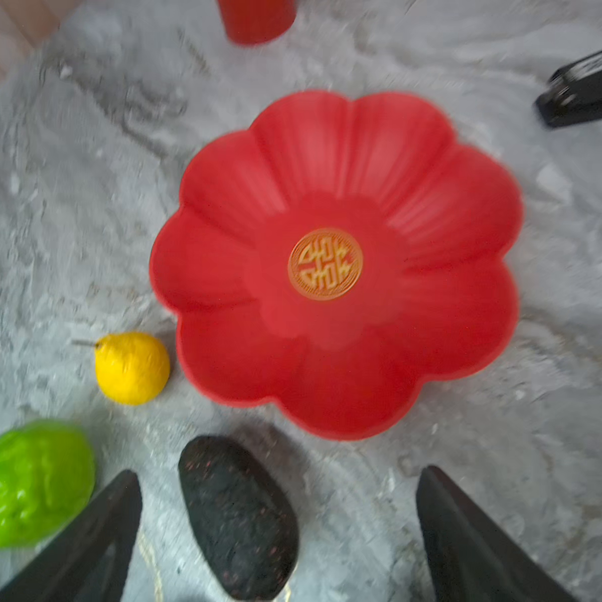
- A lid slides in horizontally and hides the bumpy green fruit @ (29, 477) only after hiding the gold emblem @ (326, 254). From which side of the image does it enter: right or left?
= right
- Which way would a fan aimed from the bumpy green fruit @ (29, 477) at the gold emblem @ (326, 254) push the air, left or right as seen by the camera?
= right
